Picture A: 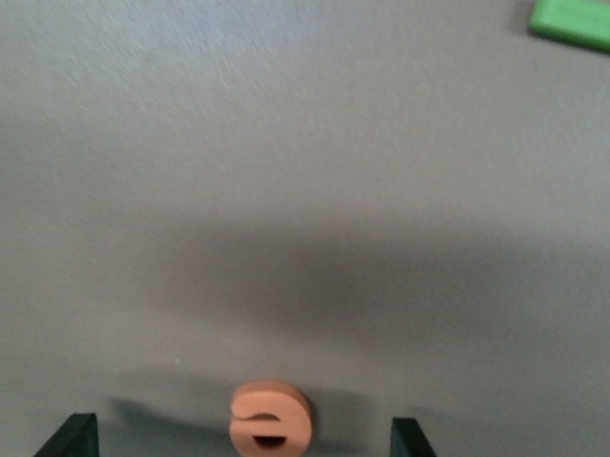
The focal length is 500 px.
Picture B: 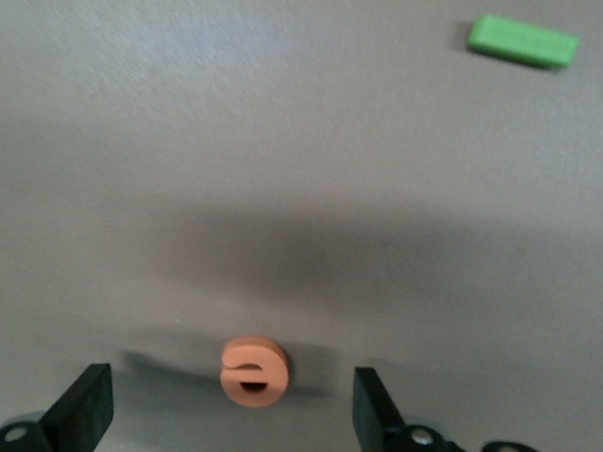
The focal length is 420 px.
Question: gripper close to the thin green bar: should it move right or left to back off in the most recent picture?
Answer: left

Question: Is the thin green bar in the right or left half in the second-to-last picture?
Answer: right

